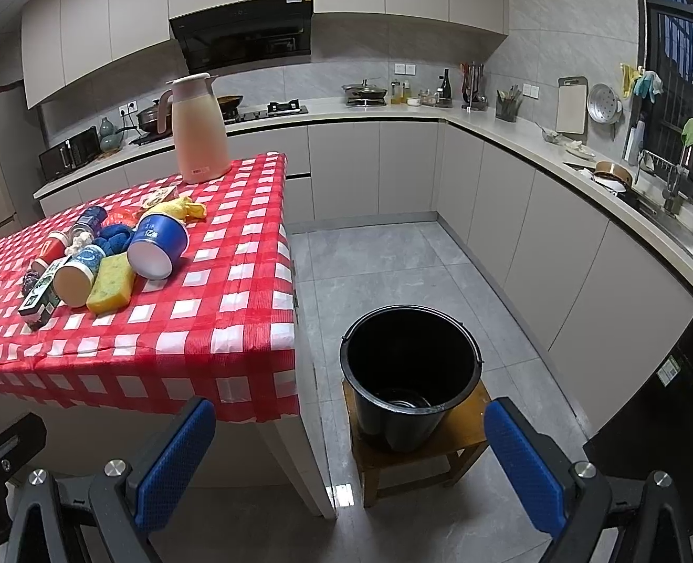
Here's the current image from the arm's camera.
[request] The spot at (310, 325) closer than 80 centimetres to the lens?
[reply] no
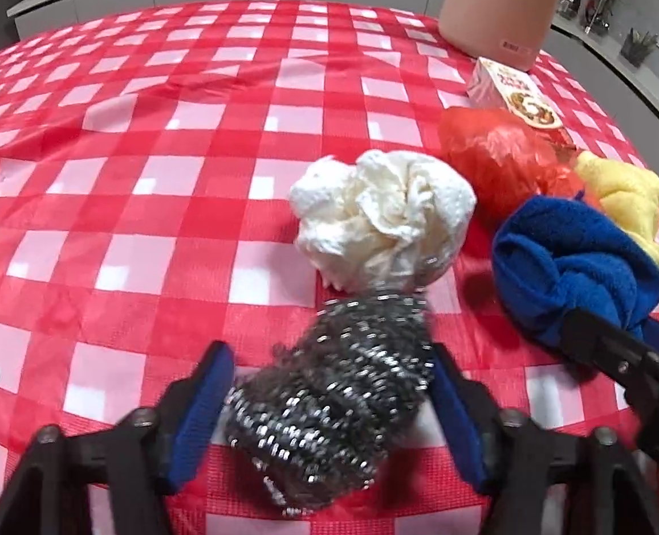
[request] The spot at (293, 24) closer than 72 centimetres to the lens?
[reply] yes
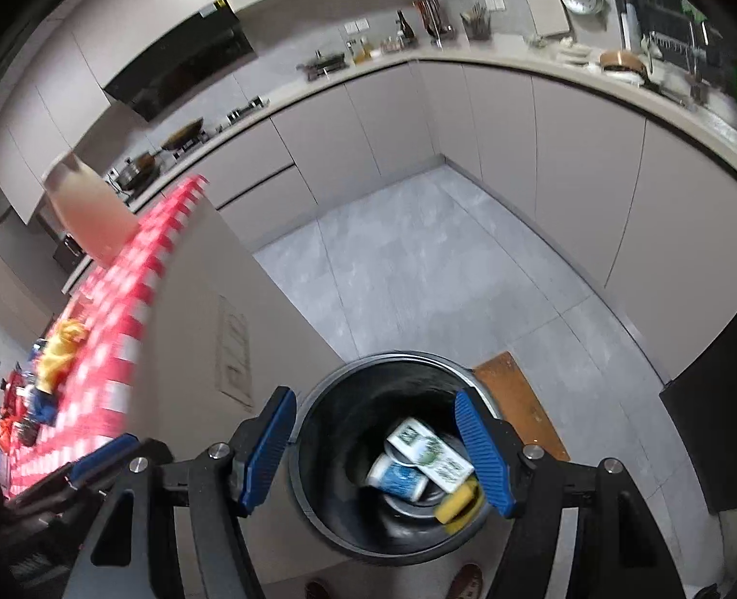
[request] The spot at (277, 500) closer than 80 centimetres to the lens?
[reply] yes
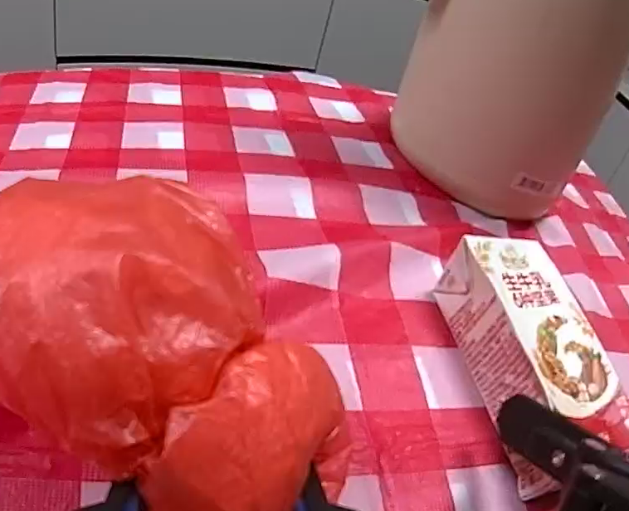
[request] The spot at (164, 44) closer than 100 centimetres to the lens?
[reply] no
